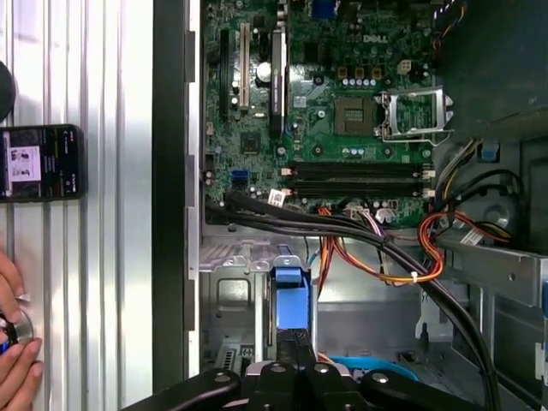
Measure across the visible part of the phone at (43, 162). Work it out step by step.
Physical size ≈ 8.0 cm
Edges: (43, 125), (43, 201)
Apparent size = 201 - 125 = 76 px
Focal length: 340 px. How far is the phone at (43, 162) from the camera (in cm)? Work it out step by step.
Distance = focal length × physical size / apparent size = 340 × 8.0 / 76 = 35.8 cm
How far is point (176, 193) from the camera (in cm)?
20.1
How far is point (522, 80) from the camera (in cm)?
24.7
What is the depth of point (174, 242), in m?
0.201
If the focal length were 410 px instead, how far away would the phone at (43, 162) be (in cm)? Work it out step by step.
Distance = focal length × physical size / apparent size = 410 × 8.0 / 76 = 43.2 cm
